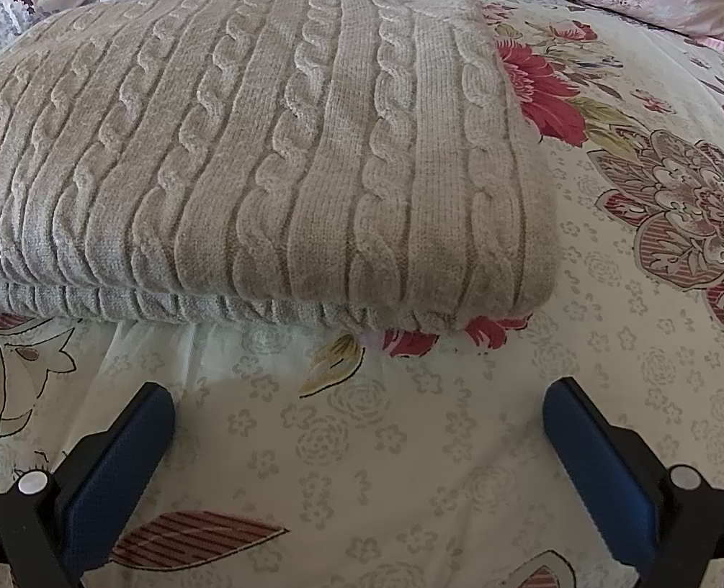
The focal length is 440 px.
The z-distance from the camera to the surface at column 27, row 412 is 4 inches.
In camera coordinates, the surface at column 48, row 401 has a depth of 4 inches.
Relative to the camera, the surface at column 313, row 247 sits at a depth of 4 inches.
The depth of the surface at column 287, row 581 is 4 inches.
